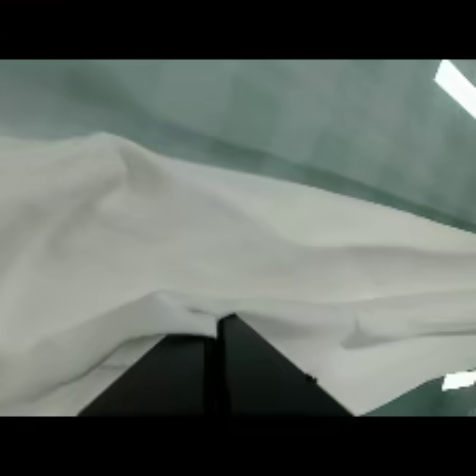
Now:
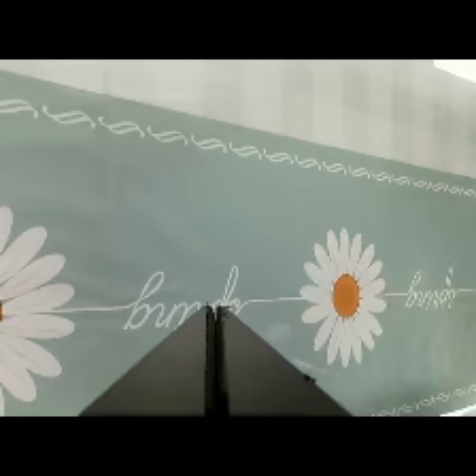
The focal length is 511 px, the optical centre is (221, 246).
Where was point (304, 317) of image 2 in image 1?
out of view
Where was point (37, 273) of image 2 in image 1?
out of view
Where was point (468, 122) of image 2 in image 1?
out of view
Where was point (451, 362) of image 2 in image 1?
out of view
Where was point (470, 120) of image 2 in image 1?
out of view
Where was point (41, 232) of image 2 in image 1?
out of view
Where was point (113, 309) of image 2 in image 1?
out of view
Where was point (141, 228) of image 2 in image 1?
out of view
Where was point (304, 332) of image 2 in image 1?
out of view
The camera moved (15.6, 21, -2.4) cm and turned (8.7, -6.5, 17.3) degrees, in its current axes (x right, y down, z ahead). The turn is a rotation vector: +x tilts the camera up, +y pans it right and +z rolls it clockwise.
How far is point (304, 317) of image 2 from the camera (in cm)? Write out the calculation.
Same point in image 1: out of view, so can't triangulate
Estimated depth ≈ 43.4 cm
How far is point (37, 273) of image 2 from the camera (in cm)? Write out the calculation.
Same point in image 1: out of view, so can't triangulate
Estimated depth ≈ 29.7 cm
